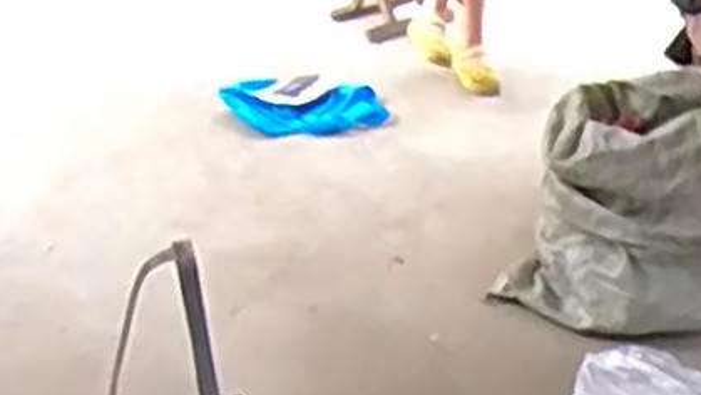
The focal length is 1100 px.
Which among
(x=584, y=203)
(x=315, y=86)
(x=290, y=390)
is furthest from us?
(x=315, y=86)

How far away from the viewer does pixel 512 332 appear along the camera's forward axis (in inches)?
84.66

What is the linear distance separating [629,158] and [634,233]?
0.150 m

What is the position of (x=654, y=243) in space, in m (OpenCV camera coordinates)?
(0.600, 0.090, 2.148)

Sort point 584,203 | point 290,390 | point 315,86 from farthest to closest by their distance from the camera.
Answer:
point 315,86 → point 584,203 → point 290,390

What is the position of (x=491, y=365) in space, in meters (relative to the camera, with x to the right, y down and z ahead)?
(0.267, 0.319, 2.077)

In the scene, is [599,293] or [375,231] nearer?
[599,293]

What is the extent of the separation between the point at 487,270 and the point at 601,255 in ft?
0.786

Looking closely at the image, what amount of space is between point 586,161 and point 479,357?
0.450 metres

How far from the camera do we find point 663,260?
7.022 ft

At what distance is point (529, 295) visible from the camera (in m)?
2.233

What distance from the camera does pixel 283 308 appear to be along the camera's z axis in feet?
7.275

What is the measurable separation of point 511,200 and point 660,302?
481mm

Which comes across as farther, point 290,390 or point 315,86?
point 315,86

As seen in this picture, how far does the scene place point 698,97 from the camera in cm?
240.5

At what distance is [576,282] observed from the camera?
2227 millimetres

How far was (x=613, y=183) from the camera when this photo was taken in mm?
2188

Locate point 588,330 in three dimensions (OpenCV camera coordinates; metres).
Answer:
(0.468, 0.262, 2.149)

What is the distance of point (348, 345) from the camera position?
215.6cm

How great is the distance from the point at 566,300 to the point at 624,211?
0.703 ft

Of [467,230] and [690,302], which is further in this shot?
[467,230]

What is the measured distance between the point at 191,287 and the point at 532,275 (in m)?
0.921

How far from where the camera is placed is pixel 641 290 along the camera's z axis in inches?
83.95
